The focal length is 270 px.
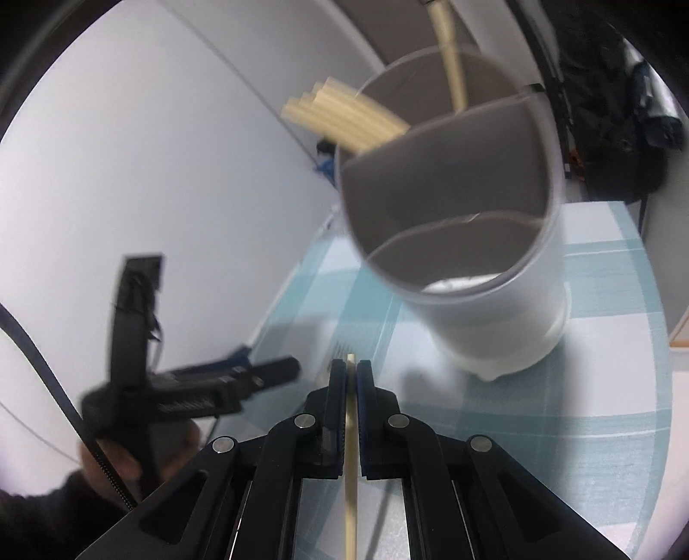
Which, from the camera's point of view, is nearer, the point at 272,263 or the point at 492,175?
the point at 492,175

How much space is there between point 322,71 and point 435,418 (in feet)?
6.283

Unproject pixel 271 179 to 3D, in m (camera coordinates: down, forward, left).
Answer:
(-0.530, 1.060, 0.360)

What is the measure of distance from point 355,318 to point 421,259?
0.515ft

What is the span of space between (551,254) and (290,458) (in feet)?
0.371

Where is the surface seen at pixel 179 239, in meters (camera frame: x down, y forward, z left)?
(-0.214, 0.793, 0.618)

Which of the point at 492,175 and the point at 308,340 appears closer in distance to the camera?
the point at 492,175

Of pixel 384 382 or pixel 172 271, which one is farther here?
pixel 172 271

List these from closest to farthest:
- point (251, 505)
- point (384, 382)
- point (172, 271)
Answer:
point (251, 505)
point (384, 382)
point (172, 271)

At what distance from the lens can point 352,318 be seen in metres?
0.272

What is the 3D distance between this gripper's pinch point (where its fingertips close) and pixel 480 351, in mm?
70

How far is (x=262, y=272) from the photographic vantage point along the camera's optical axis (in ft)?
3.470

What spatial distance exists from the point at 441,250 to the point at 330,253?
0.269m

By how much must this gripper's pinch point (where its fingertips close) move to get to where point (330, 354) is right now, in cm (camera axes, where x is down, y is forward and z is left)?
(1.8, 12.9, 2.2)

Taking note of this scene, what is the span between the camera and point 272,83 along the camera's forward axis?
99.6cm

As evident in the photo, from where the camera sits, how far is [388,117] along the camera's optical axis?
12.7 centimetres

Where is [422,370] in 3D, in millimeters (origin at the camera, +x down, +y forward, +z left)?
(55, 195, -54)

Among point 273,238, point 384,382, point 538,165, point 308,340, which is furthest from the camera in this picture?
point 273,238

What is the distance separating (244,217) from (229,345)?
0.518m

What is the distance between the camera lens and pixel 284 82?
105.0 centimetres

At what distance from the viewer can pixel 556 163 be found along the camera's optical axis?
6.5cm

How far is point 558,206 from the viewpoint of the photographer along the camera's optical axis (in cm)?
6.8

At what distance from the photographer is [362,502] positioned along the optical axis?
5.97 inches

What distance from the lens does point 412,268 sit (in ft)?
0.400

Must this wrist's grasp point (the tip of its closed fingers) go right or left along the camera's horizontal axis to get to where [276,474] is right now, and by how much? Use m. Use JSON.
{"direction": "left", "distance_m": 0.021}

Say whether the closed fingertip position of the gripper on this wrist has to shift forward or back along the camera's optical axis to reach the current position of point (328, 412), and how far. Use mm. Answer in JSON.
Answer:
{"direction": "back", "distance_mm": 46}

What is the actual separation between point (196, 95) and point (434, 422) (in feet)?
4.315
